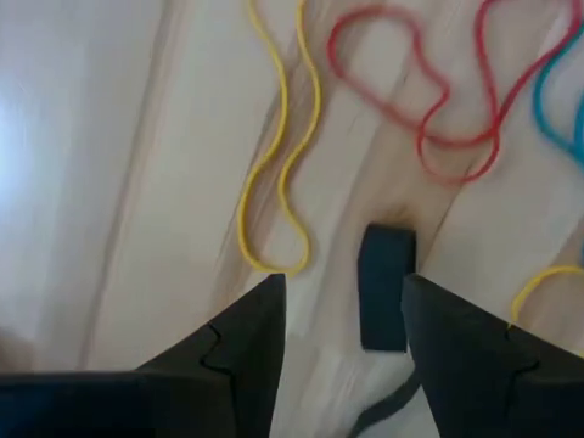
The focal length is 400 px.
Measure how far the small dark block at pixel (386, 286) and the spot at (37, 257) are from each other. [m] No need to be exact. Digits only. 0.18
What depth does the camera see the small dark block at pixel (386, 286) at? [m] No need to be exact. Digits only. 0.16
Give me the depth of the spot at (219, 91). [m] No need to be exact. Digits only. 0.17
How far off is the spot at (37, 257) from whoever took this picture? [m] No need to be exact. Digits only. 0.21
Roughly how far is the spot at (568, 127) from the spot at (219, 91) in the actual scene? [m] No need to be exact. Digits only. 0.14
